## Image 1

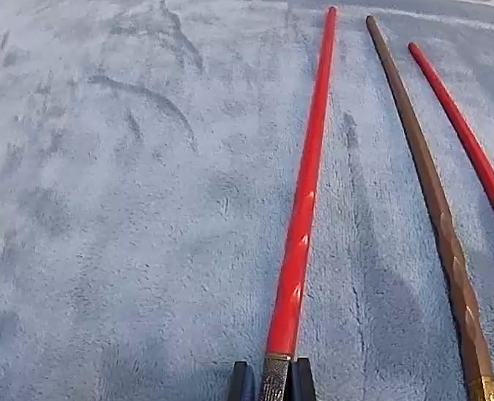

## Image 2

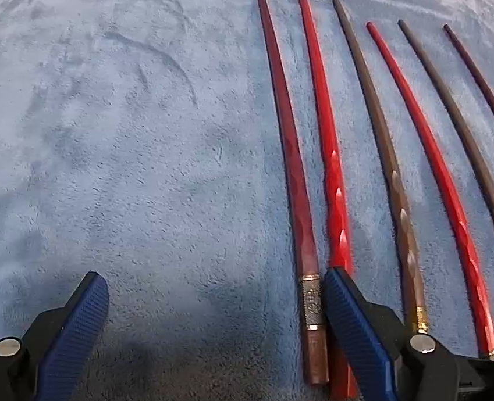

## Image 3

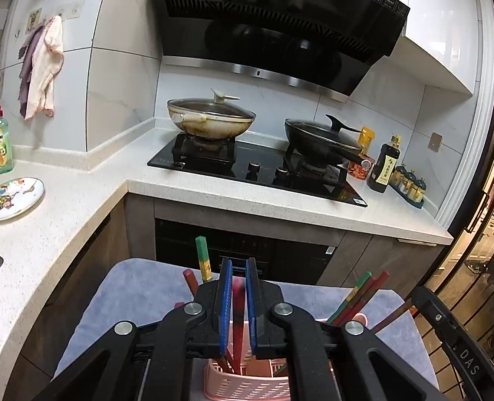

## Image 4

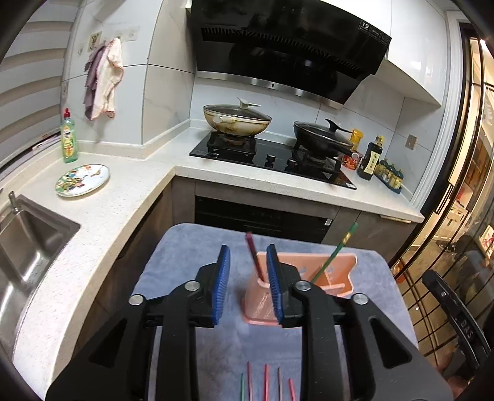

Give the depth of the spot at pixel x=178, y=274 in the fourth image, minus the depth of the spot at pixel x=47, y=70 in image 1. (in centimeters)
15.1
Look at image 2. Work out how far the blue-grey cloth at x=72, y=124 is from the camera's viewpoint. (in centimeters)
14.8
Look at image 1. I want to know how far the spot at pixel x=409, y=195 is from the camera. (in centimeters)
15.9
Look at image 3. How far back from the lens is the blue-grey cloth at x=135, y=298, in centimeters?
34.1
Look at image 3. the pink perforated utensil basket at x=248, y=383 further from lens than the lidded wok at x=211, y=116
no
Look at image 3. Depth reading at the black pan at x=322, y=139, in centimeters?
71.3
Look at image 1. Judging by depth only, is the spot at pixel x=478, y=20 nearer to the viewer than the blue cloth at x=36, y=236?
no
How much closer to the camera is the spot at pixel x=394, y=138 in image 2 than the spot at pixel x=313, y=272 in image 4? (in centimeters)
14.4
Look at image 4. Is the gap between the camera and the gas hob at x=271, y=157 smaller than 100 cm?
yes
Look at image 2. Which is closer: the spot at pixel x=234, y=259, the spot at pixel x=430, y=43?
spot at pixel x=234, y=259
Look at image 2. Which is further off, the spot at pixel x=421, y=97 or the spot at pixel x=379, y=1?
spot at pixel x=379, y=1
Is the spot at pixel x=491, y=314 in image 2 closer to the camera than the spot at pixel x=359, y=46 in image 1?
yes
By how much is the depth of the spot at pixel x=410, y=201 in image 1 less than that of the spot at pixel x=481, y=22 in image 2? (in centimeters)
7.7
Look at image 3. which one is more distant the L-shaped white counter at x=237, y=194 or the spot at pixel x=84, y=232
L-shaped white counter at x=237, y=194
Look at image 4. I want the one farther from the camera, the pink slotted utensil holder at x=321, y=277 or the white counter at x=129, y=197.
white counter
